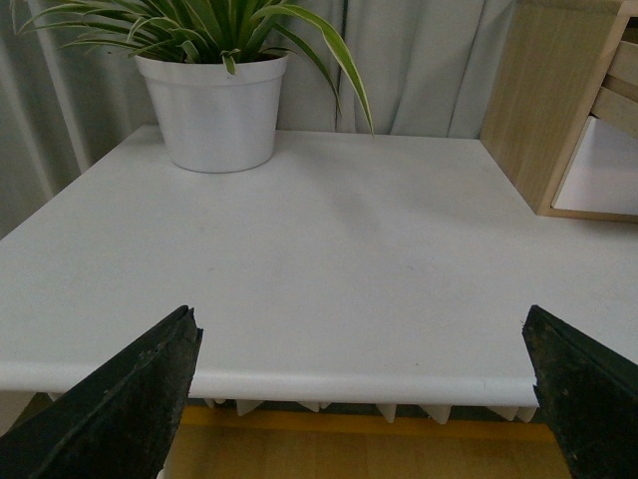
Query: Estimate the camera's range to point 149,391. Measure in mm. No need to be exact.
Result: 76
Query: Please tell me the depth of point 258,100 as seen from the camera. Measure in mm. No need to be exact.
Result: 468
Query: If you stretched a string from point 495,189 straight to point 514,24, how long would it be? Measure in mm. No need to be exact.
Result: 234
